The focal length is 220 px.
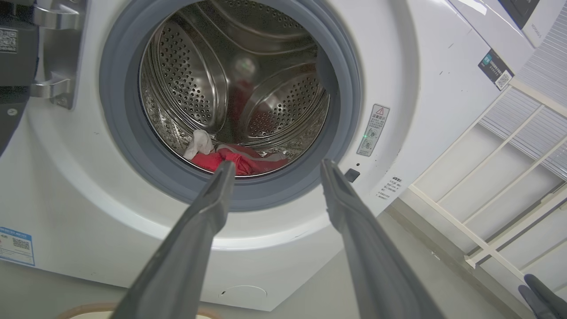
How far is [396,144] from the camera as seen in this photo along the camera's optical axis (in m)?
0.331

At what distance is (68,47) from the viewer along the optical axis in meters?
0.227

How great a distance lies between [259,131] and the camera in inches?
29.59

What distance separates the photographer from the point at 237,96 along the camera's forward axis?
66.4 centimetres

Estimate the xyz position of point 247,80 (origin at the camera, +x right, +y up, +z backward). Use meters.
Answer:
(-0.103, 0.218, -0.643)

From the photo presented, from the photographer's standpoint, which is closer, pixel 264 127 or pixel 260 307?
pixel 260 307

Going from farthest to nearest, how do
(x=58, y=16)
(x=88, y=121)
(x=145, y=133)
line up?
(x=145, y=133) > (x=88, y=121) > (x=58, y=16)

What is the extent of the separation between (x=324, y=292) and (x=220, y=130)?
2.166 feet

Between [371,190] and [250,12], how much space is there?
52.2 cm

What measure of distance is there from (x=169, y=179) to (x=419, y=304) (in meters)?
0.358

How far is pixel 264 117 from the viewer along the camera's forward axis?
72.3cm

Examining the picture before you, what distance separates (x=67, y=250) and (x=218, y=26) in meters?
0.583

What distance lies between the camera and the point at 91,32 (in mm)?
228

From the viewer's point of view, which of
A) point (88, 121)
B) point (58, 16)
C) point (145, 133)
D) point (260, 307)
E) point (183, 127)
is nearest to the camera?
point (58, 16)

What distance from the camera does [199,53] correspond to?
597 millimetres

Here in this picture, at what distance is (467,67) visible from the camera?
271mm

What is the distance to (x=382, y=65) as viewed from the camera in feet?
0.907

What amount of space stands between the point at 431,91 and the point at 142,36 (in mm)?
359

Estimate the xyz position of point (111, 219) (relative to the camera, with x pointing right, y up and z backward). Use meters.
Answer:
(-0.273, -0.106, -0.341)

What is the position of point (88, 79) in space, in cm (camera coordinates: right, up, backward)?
(-23.2, 8.9, -25.2)

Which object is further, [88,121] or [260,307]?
[260,307]

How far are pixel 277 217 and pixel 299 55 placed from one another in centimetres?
45.3

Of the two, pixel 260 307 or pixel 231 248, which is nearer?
pixel 231 248
